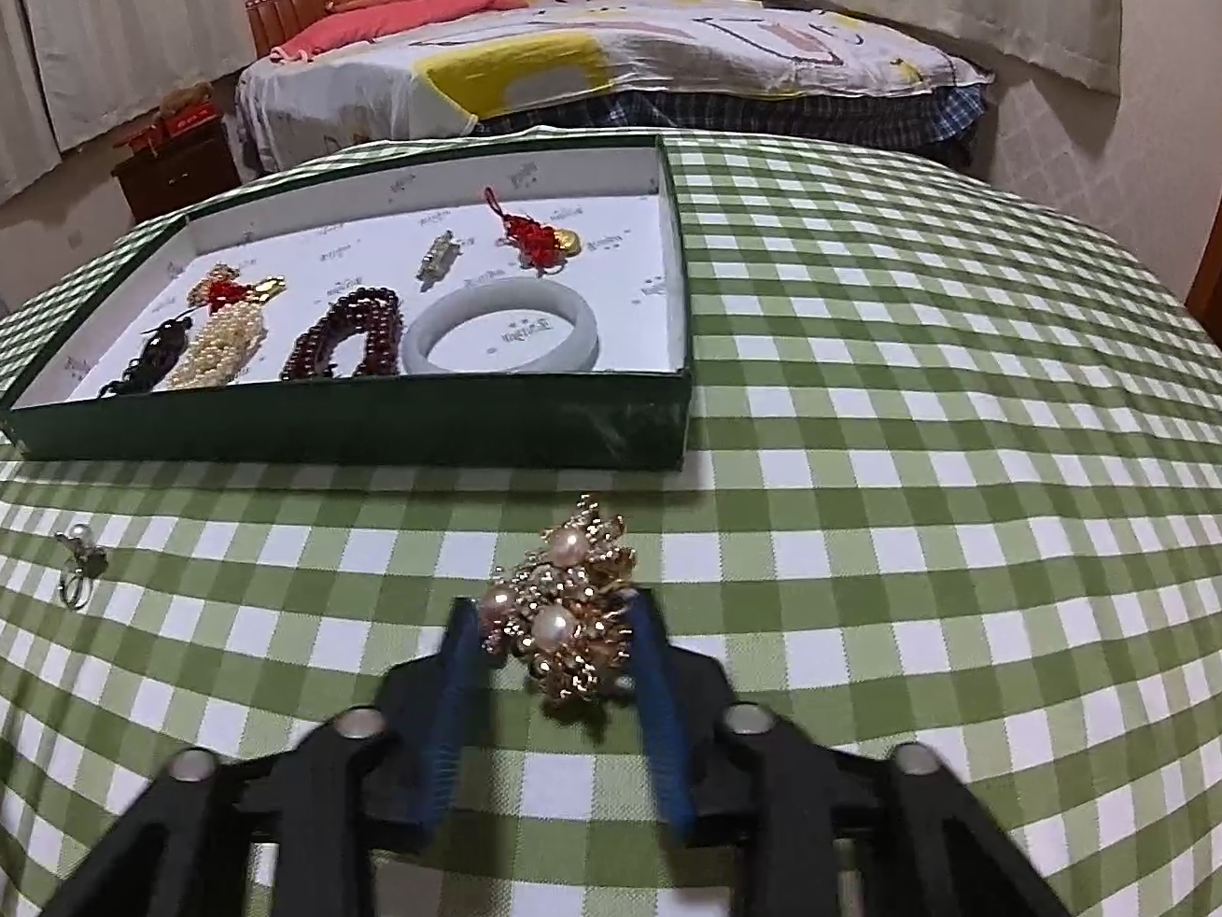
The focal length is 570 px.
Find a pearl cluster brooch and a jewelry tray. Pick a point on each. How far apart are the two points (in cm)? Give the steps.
Pearl cluster brooch: pixel (555, 610), depth ≈ 11.3 cm
Jewelry tray: pixel (353, 227), depth ≈ 30.9 cm
Gap across the image ≈ 21.3 cm
Depth gap = 30.9 − 11.3 = 19.6 cm
Total distance = √(gap across the image² + depth gap²) = √(21.3² + 19.6²) = 28.9 cm
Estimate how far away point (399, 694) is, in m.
0.09
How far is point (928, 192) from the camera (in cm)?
29.3
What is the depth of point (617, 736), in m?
0.11
